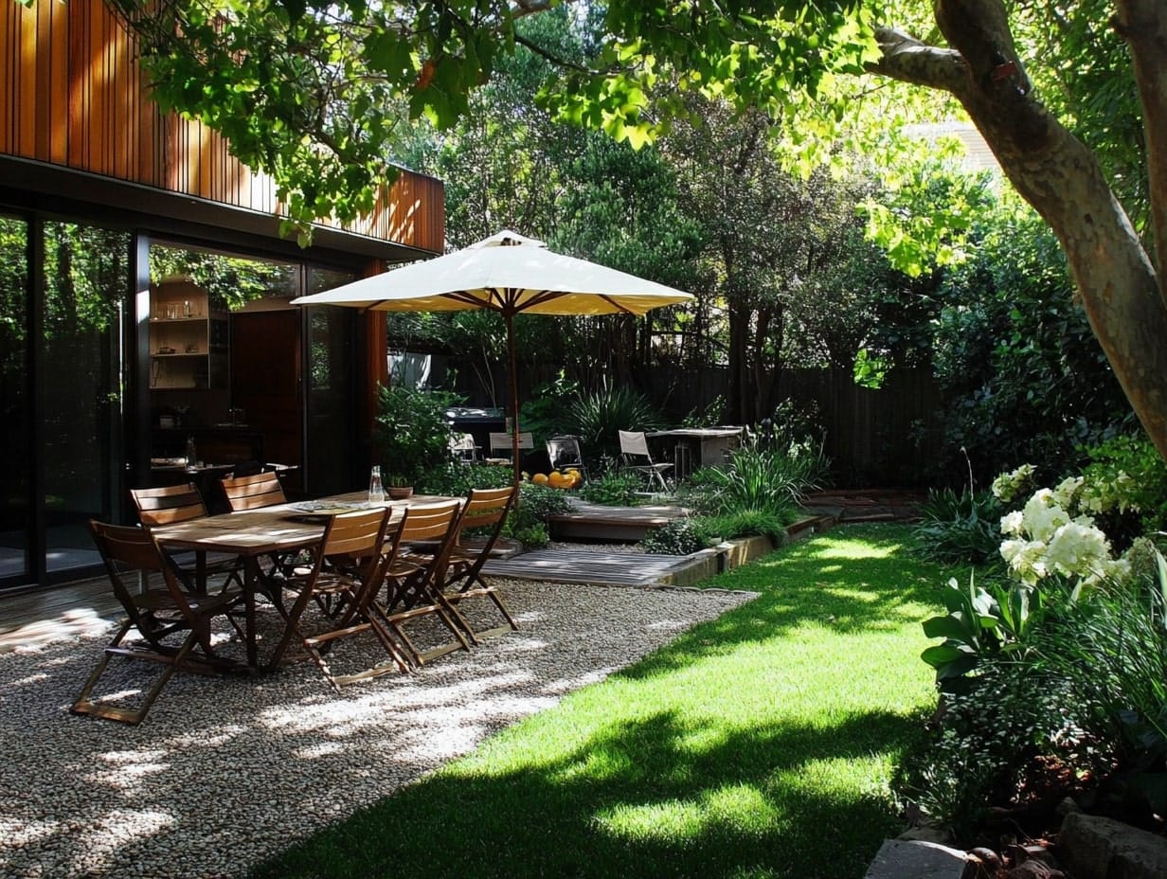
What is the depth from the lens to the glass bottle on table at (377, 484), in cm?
623.0
